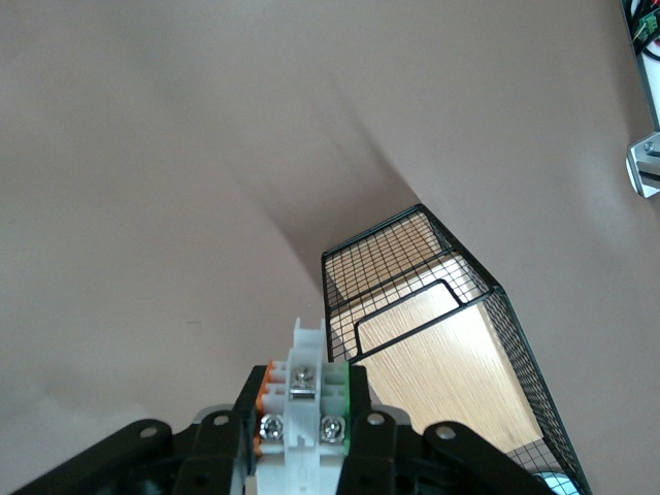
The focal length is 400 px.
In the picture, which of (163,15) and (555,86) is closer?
(163,15)

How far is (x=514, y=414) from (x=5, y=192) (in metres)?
0.70

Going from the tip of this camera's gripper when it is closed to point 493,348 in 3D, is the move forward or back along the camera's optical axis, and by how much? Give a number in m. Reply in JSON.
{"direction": "forward", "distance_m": 0.276}

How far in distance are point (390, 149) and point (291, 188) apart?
13.9cm

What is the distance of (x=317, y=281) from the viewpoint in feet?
1.91

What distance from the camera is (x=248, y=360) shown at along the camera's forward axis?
24.66 inches

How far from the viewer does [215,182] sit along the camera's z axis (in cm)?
52.2

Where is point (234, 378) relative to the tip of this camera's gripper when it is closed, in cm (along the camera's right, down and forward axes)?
(-14.8, 14.1, 47.5)

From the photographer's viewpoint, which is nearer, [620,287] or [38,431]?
[620,287]

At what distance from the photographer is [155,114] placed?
0.49 meters

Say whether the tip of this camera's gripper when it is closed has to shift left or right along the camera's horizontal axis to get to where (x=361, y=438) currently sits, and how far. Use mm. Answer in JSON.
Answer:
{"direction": "right", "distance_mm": 18}

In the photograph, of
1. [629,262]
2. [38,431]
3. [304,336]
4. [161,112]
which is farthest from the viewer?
[38,431]

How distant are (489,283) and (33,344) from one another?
2.144ft

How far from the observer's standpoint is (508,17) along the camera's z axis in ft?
1.53

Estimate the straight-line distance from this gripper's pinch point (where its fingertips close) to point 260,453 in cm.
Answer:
4.0

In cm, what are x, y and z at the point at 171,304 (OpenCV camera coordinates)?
(-23.7, 7.8, 58.5)

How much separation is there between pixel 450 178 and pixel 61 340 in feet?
2.02

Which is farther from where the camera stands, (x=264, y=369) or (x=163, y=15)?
(x=163, y=15)

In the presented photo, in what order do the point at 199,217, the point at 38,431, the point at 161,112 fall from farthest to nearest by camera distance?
the point at 38,431
the point at 199,217
the point at 161,112

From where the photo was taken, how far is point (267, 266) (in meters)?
0.57

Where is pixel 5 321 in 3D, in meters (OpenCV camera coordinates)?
(-0.482, 0.102, 0.583)

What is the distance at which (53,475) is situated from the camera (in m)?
0.09

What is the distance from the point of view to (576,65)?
0.49 meters

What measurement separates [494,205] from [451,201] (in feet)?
0.20

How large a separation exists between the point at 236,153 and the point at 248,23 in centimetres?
14.9

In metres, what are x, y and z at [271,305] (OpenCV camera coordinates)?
(-0.091, 0.080, 0.592)

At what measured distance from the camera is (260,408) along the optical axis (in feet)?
0.43
